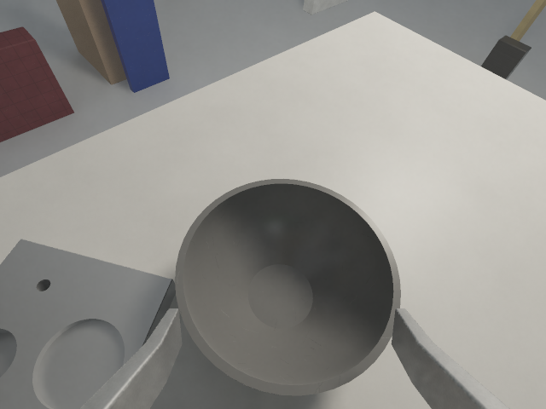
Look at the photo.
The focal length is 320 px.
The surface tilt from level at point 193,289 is 68 degrees.
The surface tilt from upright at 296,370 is 36 degrees.
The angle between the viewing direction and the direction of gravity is 35 degrees.
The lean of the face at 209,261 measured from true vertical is 36 degrees.
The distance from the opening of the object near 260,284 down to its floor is 5 centimeters.
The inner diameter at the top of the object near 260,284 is 13 centimeters.
